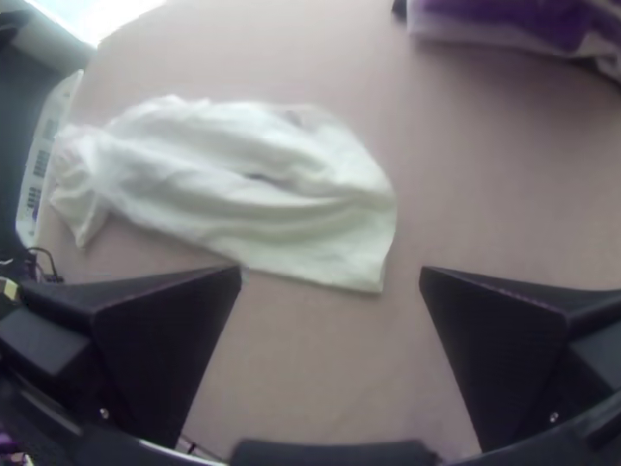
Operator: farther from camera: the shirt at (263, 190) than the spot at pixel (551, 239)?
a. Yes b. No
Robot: a
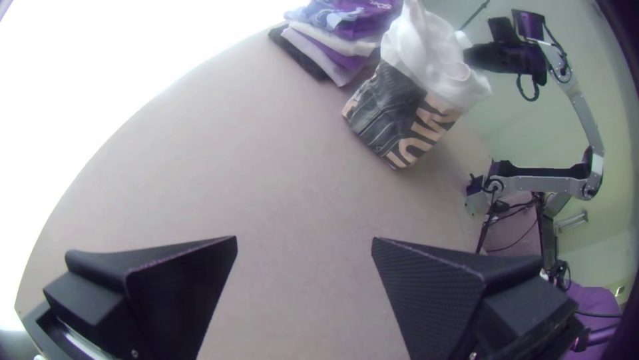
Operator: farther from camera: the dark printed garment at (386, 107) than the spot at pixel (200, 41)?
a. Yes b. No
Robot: b
